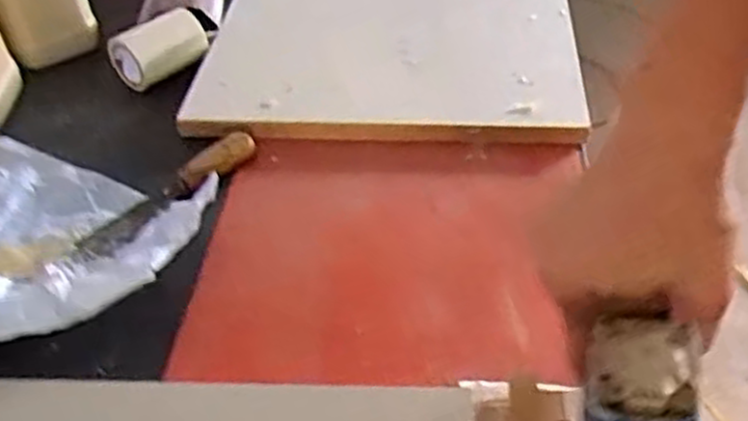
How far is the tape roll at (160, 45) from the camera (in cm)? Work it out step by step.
Edge pixels: (115, 71), (201, 23)
Physical span ~ 10.2 cm
Span in the image = sqrt((201 - 115)**2 + (71 - 23)**2) = 98 px
Focal length ~ 770 px
Distance = focal length * physical span / span in the image = 770 * 10.2 / 98 = 80.1 cm
